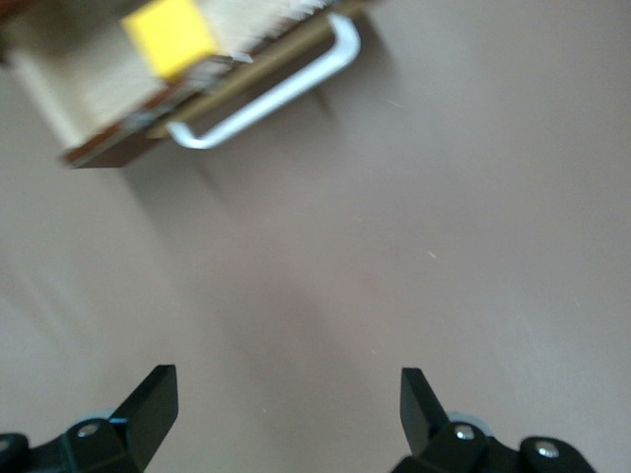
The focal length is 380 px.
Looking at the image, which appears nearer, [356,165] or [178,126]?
[178,126]

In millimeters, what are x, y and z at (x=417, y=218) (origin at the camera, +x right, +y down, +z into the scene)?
(124, -25, 477)

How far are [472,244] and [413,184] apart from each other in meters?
0.106

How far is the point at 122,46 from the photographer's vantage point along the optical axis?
0.339m

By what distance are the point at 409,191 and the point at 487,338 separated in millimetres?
217

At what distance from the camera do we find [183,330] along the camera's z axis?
0.518m

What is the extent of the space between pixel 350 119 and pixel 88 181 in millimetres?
349

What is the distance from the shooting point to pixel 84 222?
50.4cm

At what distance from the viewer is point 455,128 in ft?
1.506

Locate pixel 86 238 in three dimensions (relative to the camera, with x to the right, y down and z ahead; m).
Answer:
(-0.310, 0.001, 0.507)

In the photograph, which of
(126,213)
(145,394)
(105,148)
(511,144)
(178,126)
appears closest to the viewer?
(145,394)

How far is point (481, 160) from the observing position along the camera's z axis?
1.516ft

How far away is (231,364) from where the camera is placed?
1.707 ft

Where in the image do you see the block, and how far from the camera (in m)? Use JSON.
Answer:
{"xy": [169, 33], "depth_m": 0.291}

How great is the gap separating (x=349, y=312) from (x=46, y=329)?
423mm

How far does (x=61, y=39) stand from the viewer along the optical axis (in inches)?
13.15

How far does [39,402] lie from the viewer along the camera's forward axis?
0.546 meters
